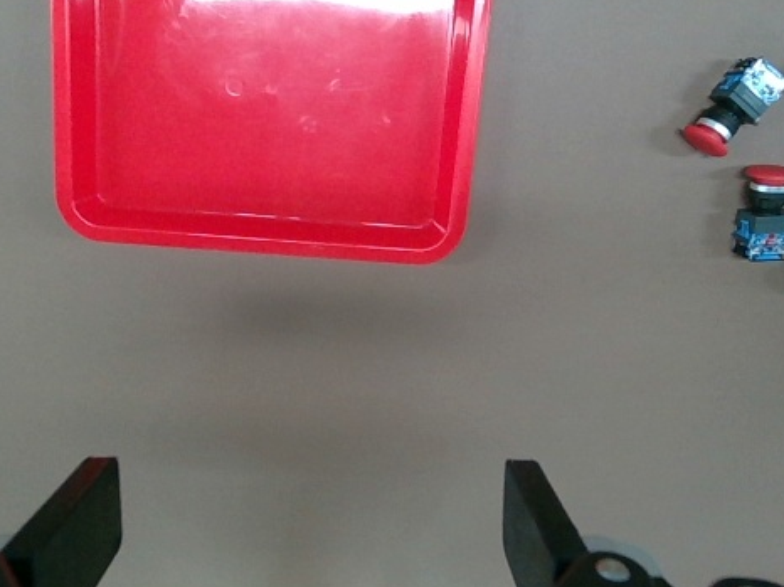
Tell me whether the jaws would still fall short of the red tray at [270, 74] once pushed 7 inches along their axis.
yes

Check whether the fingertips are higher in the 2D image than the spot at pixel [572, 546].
yes

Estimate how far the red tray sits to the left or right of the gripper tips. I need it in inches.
left by 2.3 inches

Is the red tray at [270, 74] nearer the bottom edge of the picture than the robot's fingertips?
no

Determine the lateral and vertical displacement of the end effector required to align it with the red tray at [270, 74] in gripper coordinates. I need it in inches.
left by 2.3 inches and up by 6.0 inches

